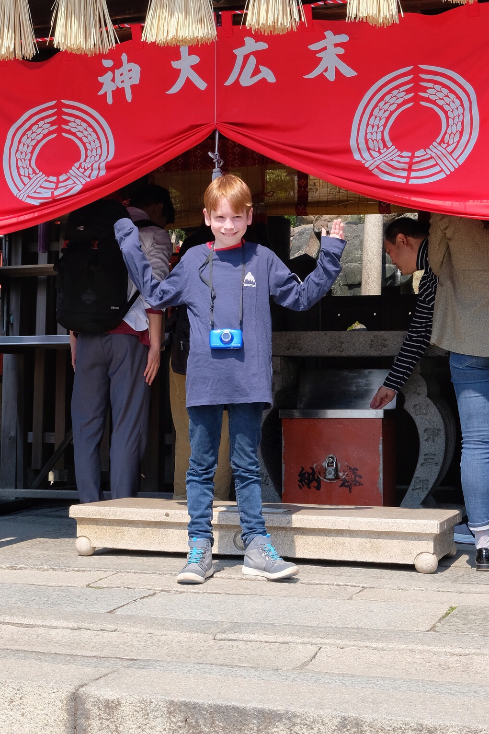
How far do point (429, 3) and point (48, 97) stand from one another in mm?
2135

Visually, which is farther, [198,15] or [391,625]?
[198,15]

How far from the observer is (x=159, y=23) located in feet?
15.4

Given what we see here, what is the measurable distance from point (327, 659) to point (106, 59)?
3.39m

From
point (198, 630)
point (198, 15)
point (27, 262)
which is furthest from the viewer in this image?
point (27, 262)

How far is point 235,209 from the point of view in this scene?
4.70 metres

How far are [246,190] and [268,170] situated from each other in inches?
123

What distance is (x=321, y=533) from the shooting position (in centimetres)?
506

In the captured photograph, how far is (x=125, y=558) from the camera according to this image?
541cm

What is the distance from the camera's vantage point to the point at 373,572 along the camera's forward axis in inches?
194

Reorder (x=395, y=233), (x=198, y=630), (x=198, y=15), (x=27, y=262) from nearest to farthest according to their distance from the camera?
(x=198, y=630)
(x=198, y=15)
(x=395, y=233)
(x=27, y=262)

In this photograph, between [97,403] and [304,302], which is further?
[97,403]

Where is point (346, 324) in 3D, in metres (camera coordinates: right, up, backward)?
(0.86, 0.36, -8.13)

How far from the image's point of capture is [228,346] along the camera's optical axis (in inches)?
184

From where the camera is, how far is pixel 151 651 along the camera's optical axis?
3549mm

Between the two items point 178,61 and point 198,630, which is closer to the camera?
point 198,630

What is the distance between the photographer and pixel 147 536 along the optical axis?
212 inches

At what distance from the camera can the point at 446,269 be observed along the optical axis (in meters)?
5.09

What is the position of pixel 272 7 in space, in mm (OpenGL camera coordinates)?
(134, 1737, -4571)

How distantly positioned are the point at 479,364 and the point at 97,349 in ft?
8.21

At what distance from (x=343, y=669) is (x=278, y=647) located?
342 mm

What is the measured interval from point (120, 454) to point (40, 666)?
2861 millimetres

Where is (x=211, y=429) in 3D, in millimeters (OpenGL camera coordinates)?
(-165, -308, -4858)
